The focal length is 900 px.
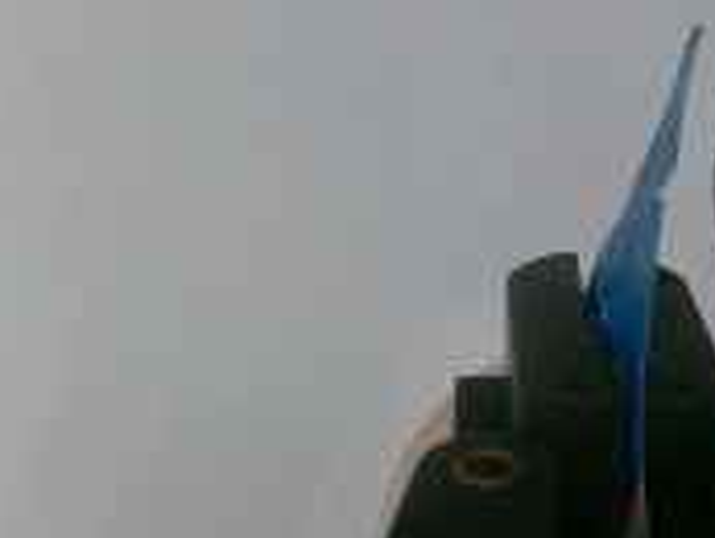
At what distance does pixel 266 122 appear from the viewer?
0.285m

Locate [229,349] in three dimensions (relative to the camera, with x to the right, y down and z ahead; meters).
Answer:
(-0.036, 0.024, 0.274)

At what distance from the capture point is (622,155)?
258 mm

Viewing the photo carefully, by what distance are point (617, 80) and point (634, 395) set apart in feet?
0.630

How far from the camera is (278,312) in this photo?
273mm

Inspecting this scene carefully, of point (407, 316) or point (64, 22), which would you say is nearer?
point (407, 316)

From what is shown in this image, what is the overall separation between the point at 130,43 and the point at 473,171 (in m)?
0.115

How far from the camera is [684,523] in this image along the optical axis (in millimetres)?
79

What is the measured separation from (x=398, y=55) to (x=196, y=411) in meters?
0.122

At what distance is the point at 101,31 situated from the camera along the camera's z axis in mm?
304

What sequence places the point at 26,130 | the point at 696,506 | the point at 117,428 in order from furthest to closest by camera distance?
the point at 26,130, the point at 117,428, the point at 696,506

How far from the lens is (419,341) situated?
26.1 centimetres

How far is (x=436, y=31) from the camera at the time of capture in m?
0.278

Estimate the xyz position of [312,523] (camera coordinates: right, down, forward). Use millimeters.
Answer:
(-12, 73, 259)

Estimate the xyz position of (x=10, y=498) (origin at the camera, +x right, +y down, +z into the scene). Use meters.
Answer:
(-0.100, 0.068, 0.282)

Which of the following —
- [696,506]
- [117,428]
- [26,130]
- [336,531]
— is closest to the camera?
[696,506]

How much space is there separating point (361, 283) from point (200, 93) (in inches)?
3.07

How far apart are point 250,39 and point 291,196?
2.03 inches

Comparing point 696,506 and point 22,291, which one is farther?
point 22,291

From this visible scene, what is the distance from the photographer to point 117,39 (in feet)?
0.991

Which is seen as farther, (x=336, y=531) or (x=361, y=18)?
(x=361, y=18)

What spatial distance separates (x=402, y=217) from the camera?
0.885 ft
